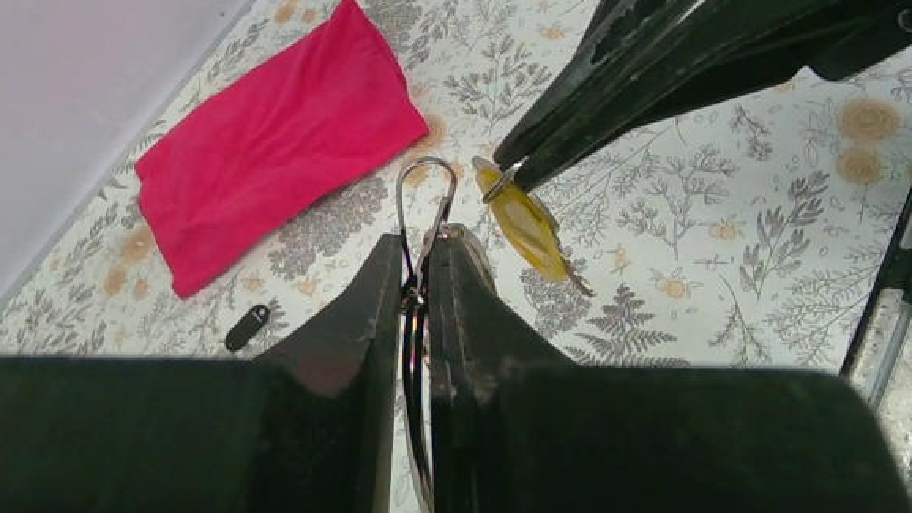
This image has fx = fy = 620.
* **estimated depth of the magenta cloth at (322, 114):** 0.62 m.
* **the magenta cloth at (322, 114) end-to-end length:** 0.30 m.
